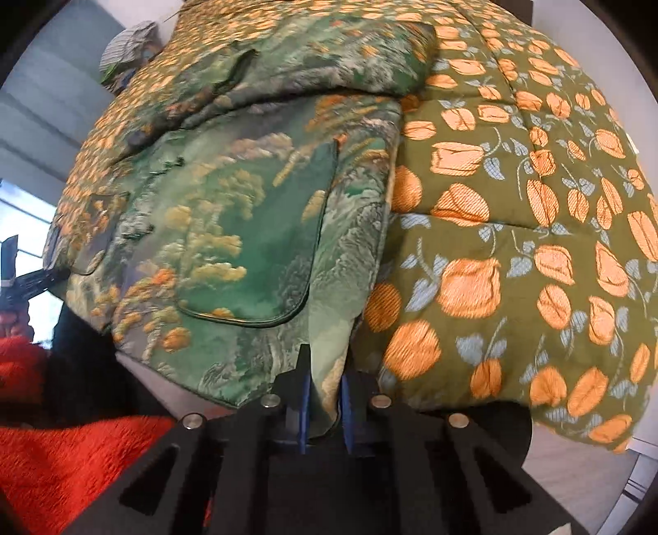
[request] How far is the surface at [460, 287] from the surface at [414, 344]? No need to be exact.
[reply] ~0.05 m
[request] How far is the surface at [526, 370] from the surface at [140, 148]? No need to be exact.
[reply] ~0.60 m
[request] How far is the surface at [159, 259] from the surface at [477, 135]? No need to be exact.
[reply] ~0.33 m
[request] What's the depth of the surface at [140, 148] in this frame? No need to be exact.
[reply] ~0.32 m
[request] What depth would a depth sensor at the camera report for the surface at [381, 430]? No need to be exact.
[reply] ~0.06 m
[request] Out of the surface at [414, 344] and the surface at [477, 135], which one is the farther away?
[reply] the surface at [477, 135]
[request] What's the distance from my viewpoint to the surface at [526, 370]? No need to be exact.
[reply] ~0.13 m
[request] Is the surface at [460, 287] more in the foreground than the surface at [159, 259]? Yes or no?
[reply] yes
